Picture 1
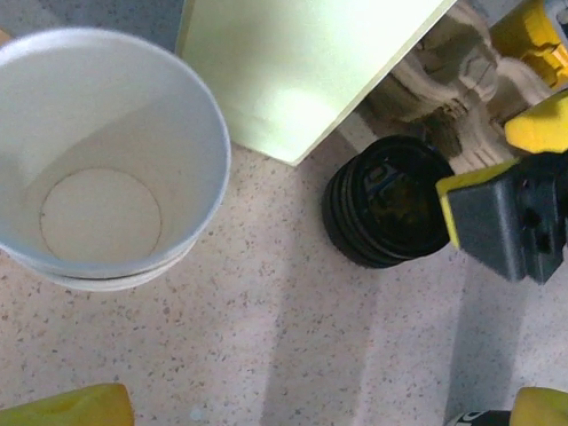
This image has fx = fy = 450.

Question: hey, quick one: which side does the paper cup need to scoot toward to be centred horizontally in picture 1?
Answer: Right.

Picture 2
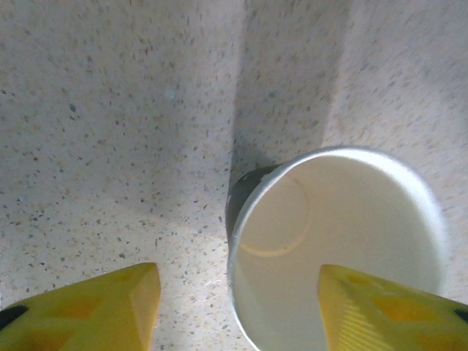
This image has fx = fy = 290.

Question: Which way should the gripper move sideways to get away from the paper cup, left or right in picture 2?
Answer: Left.

